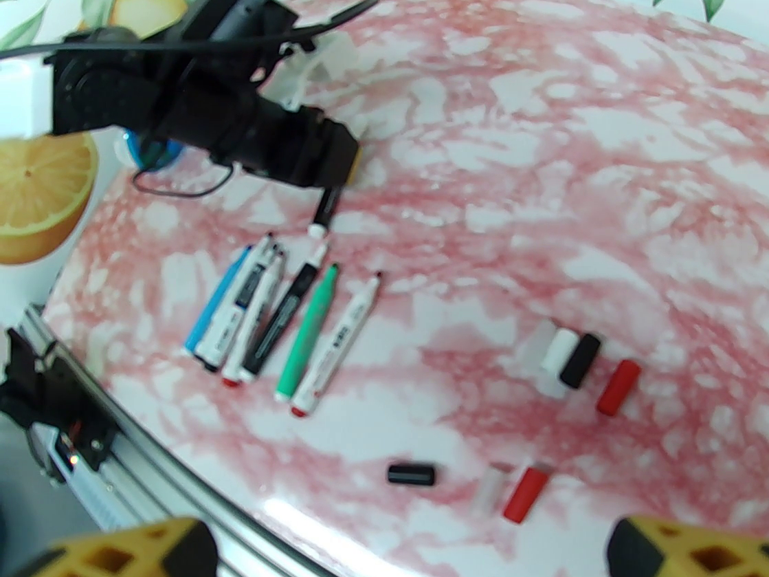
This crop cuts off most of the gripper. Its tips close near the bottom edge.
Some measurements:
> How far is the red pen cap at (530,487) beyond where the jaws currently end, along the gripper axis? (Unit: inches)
5.5
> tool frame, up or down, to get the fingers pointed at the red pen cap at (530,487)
down
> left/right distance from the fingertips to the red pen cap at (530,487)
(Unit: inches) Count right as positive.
+2.8
